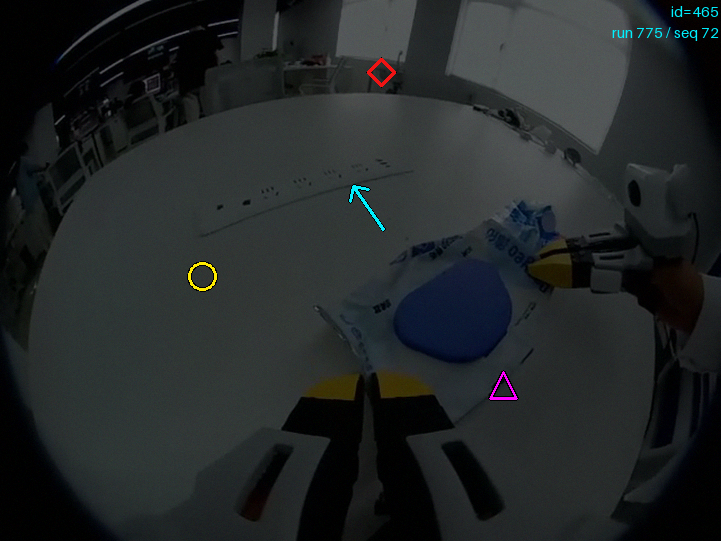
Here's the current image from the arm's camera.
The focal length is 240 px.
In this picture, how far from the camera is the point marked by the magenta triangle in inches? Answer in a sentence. Looking through the camera, the point marked by the magenta triangle is about 5.6 in away.
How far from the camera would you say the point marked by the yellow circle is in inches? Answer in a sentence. The scene depth at the point marked by the yellow circle is 6.6 in.
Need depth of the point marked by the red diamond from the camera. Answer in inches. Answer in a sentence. Looking through the camera, the point marked by the red diamond is about 80.6 in away.
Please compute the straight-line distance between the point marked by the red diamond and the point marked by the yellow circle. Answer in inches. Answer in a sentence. Between the point marked by the red diamond and the point marked by the yellow circle, the distance is 116.7 in.
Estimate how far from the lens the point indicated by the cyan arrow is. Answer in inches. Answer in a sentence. Along the camera's viewing axis, the point indicated by the cyan arrow is 10.8 in out.
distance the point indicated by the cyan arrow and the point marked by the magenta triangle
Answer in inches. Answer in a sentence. The point indicated by the cyan arrow and the point marked by the magenta triangle sit about 10.2 in from each other.
